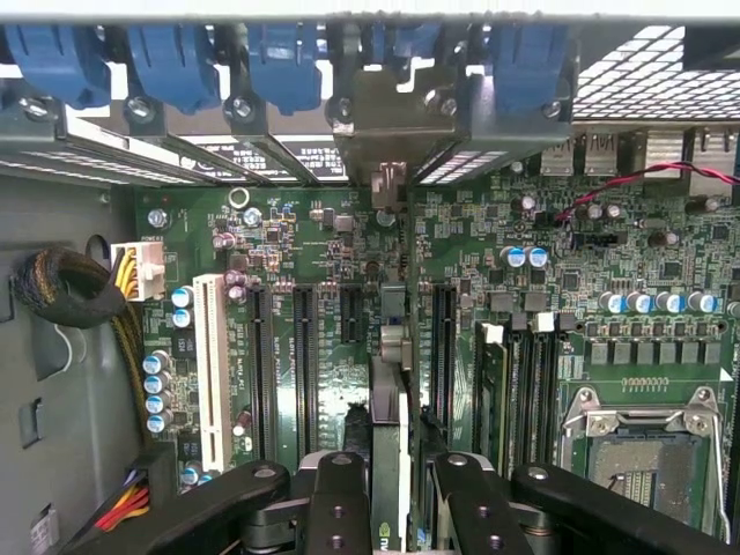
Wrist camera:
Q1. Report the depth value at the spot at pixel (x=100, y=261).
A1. Roughly 18.8 cm from the viewpoint.

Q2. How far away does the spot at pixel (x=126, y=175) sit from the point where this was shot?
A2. Somewhere near 15.1 cm.

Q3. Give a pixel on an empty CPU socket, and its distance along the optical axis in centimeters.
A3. (x=642, y=450), 21.1 cm

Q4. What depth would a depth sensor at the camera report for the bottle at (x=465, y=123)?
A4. I don't see a bottle.

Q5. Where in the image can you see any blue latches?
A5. (x=278, y=58)

